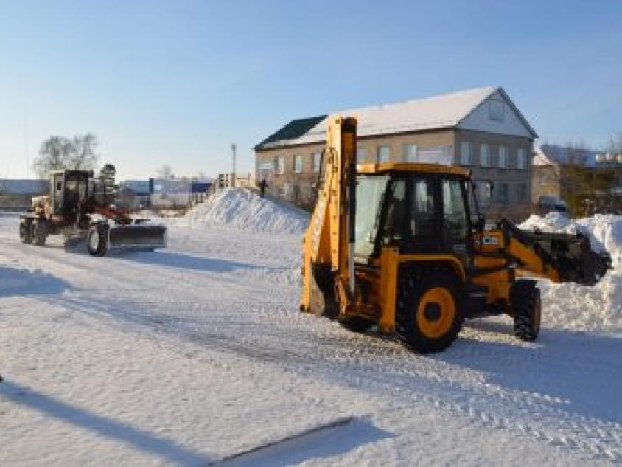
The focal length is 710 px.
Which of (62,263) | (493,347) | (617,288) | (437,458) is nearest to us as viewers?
(437,458)

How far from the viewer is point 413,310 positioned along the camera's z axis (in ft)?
28.9

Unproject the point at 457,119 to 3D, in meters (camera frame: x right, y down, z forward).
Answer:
(9.10, -7.06, 44.10)

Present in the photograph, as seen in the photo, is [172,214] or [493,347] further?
[172,214]

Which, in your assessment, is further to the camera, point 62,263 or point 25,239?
point 25,239

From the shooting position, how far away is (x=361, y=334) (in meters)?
10.3

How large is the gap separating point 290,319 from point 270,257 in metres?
9.57

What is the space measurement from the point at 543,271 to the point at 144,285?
7876 millimetres

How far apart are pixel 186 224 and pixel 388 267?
27551 millimetres

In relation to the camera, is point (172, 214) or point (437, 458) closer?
point (437, 458)

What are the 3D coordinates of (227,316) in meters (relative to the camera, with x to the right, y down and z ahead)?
(-1.34, 1.34, 11.30)

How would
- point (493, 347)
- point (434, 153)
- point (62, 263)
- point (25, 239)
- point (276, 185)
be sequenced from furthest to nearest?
1. point (276, 185)
2. point (434, 153)
3. point (25, 239)
4. point (62, 263)
5. point (493, 347)

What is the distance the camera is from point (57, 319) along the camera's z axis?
33.1ft

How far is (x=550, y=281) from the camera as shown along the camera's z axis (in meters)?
11.8

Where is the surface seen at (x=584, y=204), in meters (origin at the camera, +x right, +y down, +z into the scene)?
(13.75, -1.45, 35.87)

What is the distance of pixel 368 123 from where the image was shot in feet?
163

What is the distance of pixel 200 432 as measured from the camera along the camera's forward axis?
18.7ft

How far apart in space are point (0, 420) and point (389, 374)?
4048 mm

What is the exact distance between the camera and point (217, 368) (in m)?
7.72

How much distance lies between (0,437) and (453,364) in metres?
5.17

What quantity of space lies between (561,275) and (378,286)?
370 centimetres

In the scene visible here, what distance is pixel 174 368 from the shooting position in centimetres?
762

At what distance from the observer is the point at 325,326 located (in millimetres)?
10789
